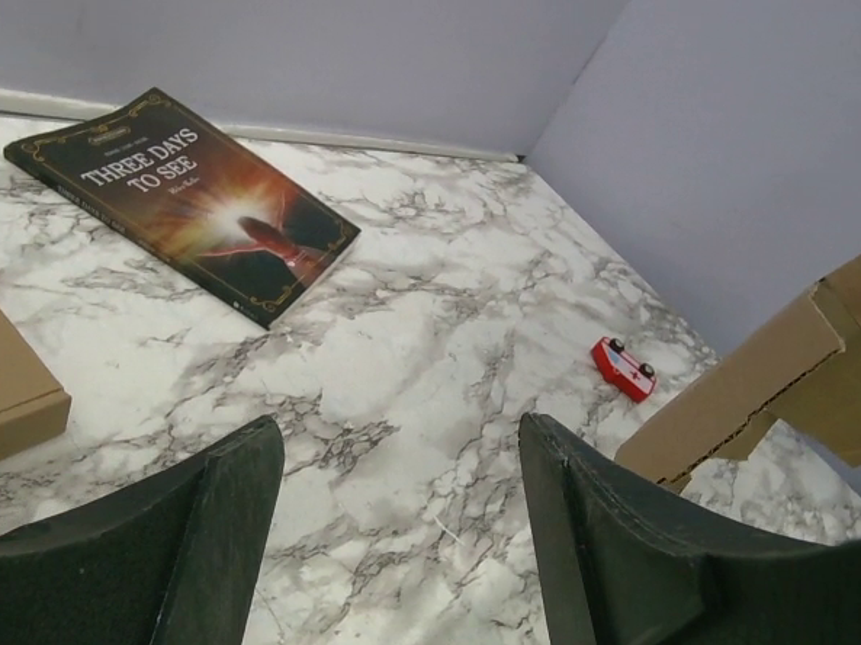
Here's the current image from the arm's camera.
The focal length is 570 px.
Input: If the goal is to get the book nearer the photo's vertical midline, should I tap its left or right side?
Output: Left
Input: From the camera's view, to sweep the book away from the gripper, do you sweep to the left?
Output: Yes
